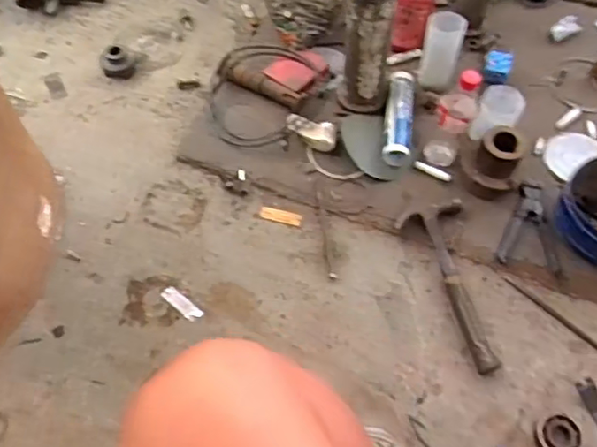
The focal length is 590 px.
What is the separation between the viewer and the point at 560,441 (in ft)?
3.141

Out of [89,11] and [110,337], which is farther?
[89,11]

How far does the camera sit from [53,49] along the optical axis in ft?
4.661

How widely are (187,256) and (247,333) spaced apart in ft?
0.627

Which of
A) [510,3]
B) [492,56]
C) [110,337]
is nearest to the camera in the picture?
[110,337]

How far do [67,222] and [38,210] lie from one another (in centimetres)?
10.4

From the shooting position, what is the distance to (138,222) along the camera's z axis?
3.787 feet

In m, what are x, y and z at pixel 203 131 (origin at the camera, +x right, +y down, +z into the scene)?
(-0.209, -0.204, 1.295)

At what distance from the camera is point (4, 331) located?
992 millimetres

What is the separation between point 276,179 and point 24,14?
823 mm

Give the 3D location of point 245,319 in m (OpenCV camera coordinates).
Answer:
(-0.095, 0.172, 1.054)

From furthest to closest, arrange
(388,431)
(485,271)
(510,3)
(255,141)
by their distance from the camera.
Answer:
(510,3) → (255,141) → (485,271) → (388,431)

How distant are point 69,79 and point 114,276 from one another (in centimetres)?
55.7

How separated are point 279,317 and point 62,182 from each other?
1.737ft

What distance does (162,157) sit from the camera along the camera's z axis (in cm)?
127.4

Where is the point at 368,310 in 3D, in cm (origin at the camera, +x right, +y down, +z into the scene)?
(12.7, 15.8, 107.1)

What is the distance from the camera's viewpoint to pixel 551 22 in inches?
60.94

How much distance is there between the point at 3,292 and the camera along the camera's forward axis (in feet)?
3.185

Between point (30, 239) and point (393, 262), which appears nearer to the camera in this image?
point (30, 239)

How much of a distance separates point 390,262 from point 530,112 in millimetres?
560

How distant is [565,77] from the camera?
4.918ft

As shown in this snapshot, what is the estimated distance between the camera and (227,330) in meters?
1.043

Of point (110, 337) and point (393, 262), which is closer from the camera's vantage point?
point (110, 337)
